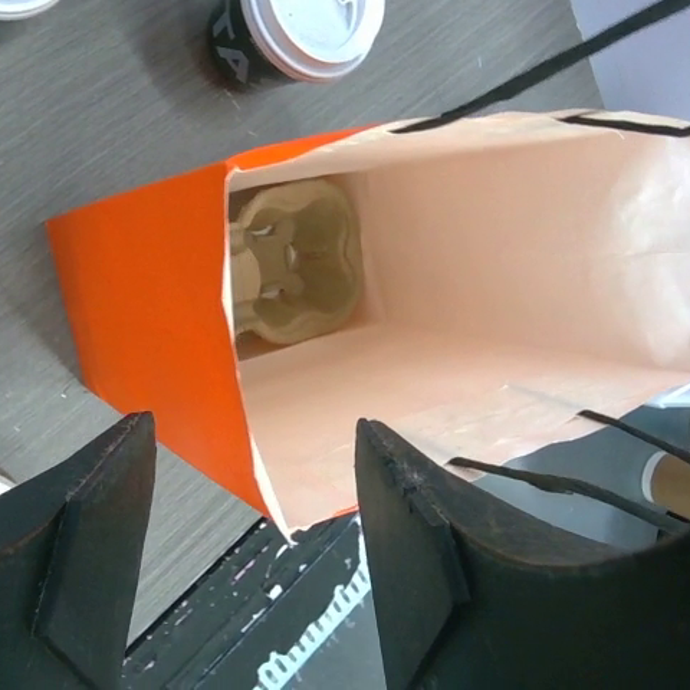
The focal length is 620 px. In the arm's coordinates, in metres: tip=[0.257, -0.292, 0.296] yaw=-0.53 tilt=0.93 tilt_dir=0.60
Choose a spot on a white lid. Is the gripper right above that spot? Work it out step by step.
White lid: at (315, 35)
Going straight down, the gripper lands at: (42, 352)
Gap right in the picture ~ 0.131 m
Gap up in the picture ~ 0.181 m
Picture right, in the arm's axes = (cos(yaw), sin(yaw)) = (cos(-0.53), sin(-0.53)) = (0.863, -0.506)
Picture up, in the arm's axes = (-sin(yaw), cos(yaw)) = (0.506, 0.863)
Move = gap right * picture right + gap up * picture up = 0.131 * (0.863, -0.506) + 0.181 * (0.506, 0.863) = (0.205, 0.090) m
New position = tip + move = (0.257, -0.292) + (0.205, 0.090) = (0.462, -0.202) m
Distance to move = sqrt(0.205**2 + 0.090**2) = 0.224 m
Lined up (within 0.02 m)? 0.224 >= 0.02, so no
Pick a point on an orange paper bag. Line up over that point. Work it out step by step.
Orange paper bag: at (523, 324)
Going straight down, the gripper lands at: (42, 352)
Gap right in the picture ~ 0.223 m
Gap up in the picture ~ 0.019 m
Picture right, in the arm's axes = (cos(yaw), sin(yaw)) = (cos(-0.53), sin(-0.53)) = (0.863, -0.506)
Picture up, in the arm's axes = (-sin(yaw), cos(yaw)) = (0.506, 0.863)
Move = gap right * picture right + gap up * picture up = 0.223 * (0.863, -0.506) + 0.019 * (0.506, 0.863) = (0.202, -0.096) m
New position = tip + move = (0.257, -0.292) + (0.202, -0.096) = (0.459, -0.388) m
Distance to move = sqrt(0.202**2 + (-0.096)**2) = 0.224 m
Lined up before moving (within 0.02 m)? 0.224 >= 0.02, so no
